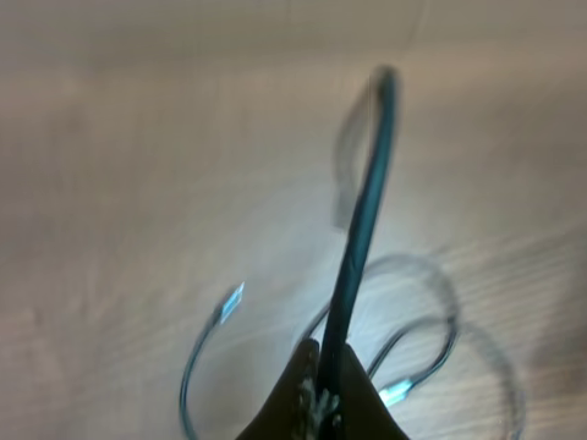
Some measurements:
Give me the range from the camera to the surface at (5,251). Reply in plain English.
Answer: The picture puts the surface at (5,251) at a depth of 14.5 inches.
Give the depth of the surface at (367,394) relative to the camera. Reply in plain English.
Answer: The camera sees the surface at (367,394) at a depth of 2.6 inches.
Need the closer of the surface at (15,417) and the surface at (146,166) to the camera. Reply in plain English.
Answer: Of the surface at (15,417) and the surface at (146,166), nearest the camera position is the surface at (15,417).
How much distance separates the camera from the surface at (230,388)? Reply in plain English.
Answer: Measured from the camera, the surface at (230,388) is 12.9 inches away.
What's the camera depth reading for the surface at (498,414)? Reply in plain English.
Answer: The z-distance from the camera to the surface at (498,414) is 12.6 inches.
